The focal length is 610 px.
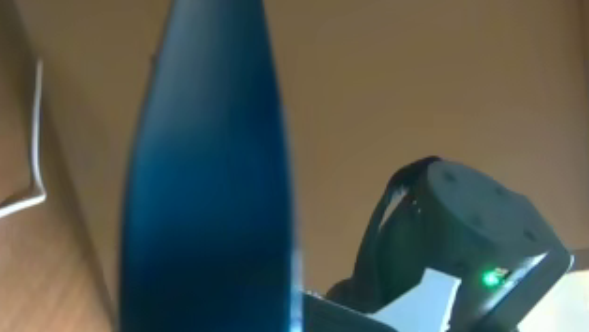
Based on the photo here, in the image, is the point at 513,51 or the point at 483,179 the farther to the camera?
the point at 513,51

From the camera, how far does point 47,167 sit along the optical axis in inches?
32.16

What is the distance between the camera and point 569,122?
36.79 inches

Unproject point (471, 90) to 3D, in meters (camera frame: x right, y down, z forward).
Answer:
(0.249, -0.105, 0.908)

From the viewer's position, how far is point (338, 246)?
942 millimetres

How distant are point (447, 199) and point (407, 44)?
67.5cm

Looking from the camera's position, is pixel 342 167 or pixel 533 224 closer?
pixel 533 224

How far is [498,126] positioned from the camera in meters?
0.924

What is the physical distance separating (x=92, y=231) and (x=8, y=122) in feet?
0.853

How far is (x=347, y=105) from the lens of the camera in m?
0.897

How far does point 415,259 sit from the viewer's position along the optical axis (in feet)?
0.813

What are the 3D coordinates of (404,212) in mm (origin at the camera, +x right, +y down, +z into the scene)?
(44, 20, 256)

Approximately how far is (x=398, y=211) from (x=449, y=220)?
26mm

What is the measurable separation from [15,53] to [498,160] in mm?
702

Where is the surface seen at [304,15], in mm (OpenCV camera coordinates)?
(12, -208, 869)

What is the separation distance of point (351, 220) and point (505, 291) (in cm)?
68.0

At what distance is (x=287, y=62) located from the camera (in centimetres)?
87.9

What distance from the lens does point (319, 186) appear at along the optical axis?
3.015 feet

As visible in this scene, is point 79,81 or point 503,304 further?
point 79,81

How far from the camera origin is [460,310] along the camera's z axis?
0.255 metres
